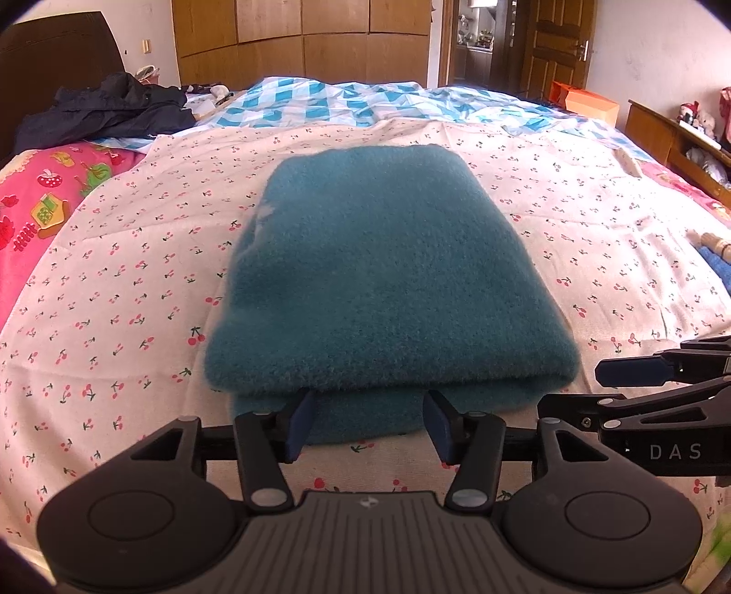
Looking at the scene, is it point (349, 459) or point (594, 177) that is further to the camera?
point (594, 177)

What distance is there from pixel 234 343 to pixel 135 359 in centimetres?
12.1

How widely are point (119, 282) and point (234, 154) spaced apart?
0.311 meters

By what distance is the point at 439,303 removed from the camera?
0.566 feet

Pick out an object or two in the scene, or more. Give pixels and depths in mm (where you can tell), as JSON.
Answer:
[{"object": "blue-and-white checked cover", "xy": [347, 100], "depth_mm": 776}, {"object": "cherry-print sheet", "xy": [128, 283], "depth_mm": 272}, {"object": "dark garment", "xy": [105, 109]}, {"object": "pink cartoon-print cover", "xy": [41, 214]}, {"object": "wooden cabinet", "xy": [676, 136]}, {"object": "folded teal garment", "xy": [389, 273], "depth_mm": 181}]

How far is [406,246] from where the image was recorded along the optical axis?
192mm

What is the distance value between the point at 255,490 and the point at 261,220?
0.198 metres

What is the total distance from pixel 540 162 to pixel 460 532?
22.66 inches

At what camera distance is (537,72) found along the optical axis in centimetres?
209.8

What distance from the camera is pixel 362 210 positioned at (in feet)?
0.745

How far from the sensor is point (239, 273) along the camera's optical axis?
0.616ft

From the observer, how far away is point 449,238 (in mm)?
194

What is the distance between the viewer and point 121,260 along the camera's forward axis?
0.295 m

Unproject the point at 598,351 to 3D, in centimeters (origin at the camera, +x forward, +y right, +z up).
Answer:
(23.0, 18.7, -2.7)

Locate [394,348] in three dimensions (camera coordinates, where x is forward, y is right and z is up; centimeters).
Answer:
(15.8, 1.2, -1.5)

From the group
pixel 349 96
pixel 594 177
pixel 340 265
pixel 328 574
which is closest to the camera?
pixel 328 574

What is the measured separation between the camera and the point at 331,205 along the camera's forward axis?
0.765 feet

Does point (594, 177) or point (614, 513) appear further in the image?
point (594, 177)
